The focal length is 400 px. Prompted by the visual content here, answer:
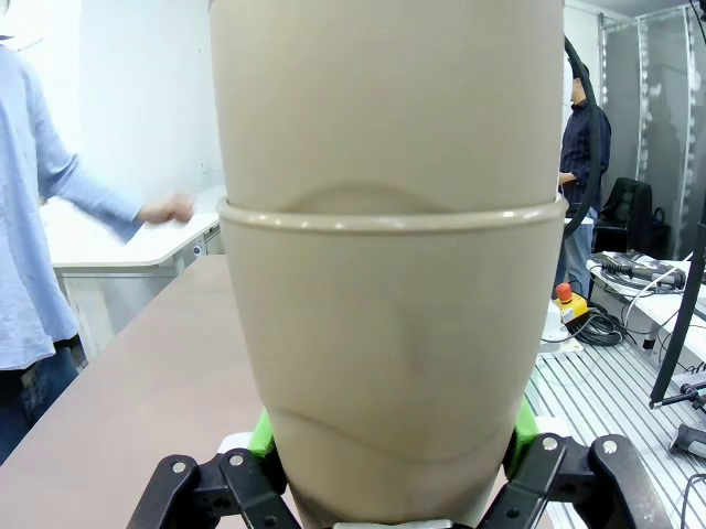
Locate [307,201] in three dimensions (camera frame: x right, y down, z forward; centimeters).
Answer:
(-0.8, -1.1, 6.2)

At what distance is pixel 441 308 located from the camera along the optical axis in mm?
65

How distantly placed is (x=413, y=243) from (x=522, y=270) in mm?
22

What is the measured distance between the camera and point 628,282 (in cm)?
91.3

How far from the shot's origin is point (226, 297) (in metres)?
0.771

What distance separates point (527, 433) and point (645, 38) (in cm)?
416.4

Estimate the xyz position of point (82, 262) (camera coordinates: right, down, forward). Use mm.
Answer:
(-828, -31, 1019)

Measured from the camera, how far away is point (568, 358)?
2.588 ft

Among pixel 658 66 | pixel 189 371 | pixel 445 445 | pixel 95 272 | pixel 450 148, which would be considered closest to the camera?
pixel 450 148

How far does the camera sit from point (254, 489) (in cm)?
8.3

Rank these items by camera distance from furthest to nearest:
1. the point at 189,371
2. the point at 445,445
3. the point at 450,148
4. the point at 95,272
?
the point at 95,272 > the point at 189,371 > the point at 445,445 > the point at 450,148

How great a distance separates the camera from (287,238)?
6.4cm

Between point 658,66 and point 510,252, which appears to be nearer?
point 510,252

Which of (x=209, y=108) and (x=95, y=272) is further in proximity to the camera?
(x=209, y=108)

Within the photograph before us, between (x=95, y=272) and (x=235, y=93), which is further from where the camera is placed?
(x=95, y=272)

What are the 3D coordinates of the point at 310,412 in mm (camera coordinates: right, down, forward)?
(-9, 29, 78)

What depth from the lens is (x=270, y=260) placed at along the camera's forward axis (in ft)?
0.222

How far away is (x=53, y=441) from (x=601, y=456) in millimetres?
531

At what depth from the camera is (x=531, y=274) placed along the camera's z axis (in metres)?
0.068

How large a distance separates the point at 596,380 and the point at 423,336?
82.5 cm

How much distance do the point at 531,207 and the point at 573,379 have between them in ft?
2.642

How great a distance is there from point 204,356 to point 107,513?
30.0cm

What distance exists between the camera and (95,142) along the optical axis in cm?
164.6
